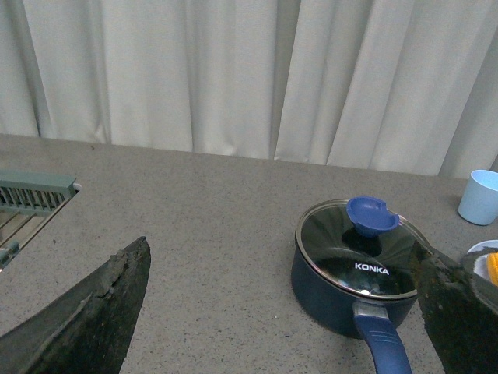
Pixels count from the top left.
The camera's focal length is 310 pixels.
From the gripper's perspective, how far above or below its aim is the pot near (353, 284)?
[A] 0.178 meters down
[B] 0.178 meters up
[A] 0.178 meters down
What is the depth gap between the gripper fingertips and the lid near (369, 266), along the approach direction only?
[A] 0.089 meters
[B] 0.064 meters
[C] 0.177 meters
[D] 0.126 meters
[C] 0.177 meters
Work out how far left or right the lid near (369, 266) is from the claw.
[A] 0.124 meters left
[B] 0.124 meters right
[B] 0.124 meters right
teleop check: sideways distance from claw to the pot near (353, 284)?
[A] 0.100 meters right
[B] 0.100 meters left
[A] 0.100 meters right
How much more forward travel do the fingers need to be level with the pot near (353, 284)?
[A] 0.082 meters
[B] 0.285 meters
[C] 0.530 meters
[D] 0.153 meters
[D] 0.153 meters
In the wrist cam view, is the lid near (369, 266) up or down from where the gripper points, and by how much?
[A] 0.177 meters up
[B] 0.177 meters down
[B] 0.177 meters down
